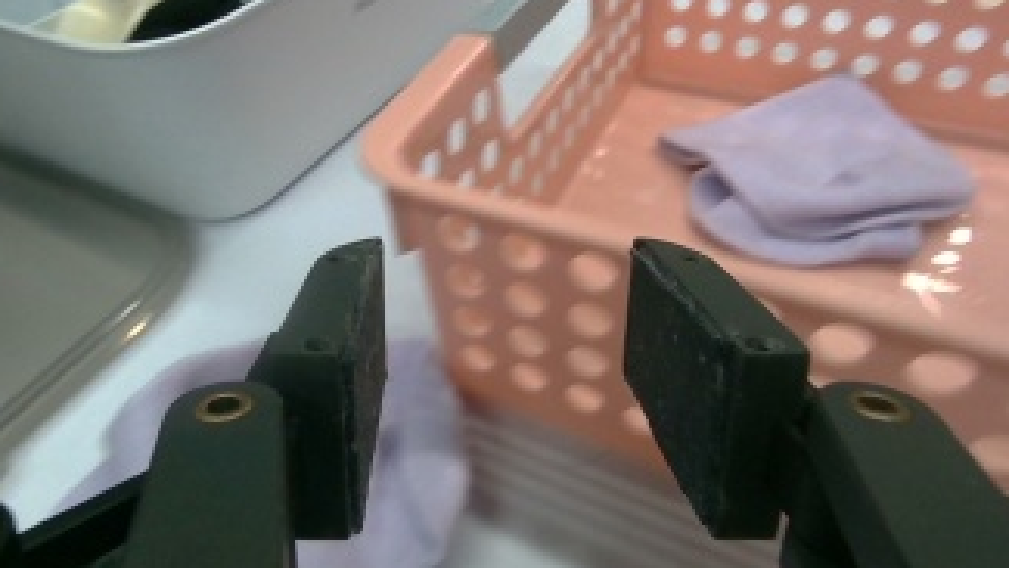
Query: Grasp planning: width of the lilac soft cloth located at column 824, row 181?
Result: About 9.0 centimeters.
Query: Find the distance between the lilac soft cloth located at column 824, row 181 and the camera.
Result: About 22.3 centimeters.
